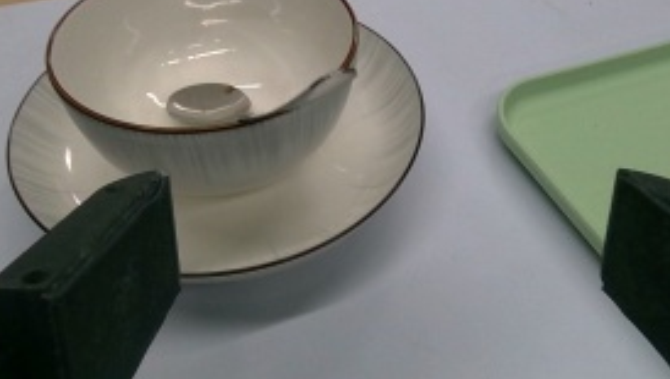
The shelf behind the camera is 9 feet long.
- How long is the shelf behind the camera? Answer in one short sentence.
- The shelf is 9 feet long.
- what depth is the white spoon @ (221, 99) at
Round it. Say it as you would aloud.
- twenty-three centimetres
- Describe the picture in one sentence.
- A bowl with a spoon in it sits on a dark-rimmed plate on a pale surface, with part of a green tray to the right and two dark gripper fingers in the foreground.
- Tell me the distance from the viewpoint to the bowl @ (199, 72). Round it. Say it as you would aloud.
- twenty-four centimetres
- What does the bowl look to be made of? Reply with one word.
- Ceramic
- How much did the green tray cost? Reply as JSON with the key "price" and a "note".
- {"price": null, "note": "The price can't be told from the photo."}
